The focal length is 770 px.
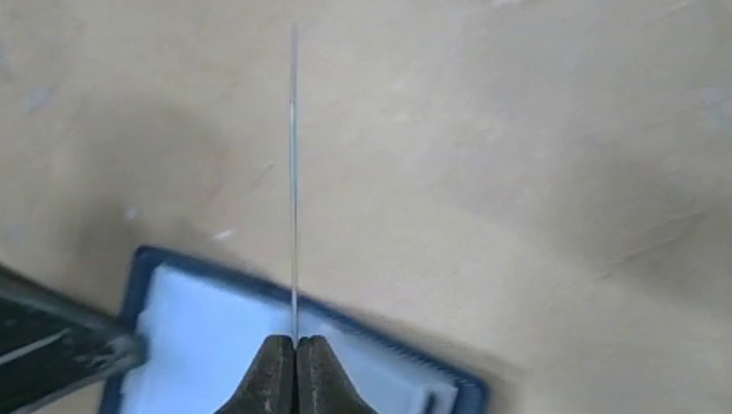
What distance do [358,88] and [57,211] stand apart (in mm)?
171

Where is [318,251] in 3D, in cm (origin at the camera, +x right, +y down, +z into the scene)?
(-1.9, 1.7, 29.2)

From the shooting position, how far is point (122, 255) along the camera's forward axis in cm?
33.9

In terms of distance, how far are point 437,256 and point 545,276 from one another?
38 mm

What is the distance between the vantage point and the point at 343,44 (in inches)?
11.42

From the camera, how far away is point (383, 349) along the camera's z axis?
0.269 m

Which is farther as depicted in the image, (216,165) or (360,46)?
(216,165)

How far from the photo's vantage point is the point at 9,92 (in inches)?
14.84

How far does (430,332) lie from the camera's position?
0.886ft

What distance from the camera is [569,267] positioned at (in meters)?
0.249

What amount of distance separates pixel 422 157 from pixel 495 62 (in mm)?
40

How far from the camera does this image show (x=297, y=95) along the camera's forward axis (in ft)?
0.980

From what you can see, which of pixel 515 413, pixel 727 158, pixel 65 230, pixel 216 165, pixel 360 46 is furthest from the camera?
pixel 65 230

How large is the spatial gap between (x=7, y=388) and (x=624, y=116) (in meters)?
0.239

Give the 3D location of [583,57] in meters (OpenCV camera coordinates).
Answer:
(0.068, -0.047, 0.250)

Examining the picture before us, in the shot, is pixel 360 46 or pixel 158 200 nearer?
pixel 360 46

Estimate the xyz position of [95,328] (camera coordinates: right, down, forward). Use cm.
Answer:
(-10.6, 4.8, 28.9)

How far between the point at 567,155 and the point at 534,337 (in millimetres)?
60

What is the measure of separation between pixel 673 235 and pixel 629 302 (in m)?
0.024

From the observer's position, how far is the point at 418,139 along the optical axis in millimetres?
275

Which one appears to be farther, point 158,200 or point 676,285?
point 158,200

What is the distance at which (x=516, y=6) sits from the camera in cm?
26.1

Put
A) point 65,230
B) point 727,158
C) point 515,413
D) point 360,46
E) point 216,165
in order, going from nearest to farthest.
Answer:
point 727,158 → point 515,413 → point 360,46 → point 216,165 → point 65,230
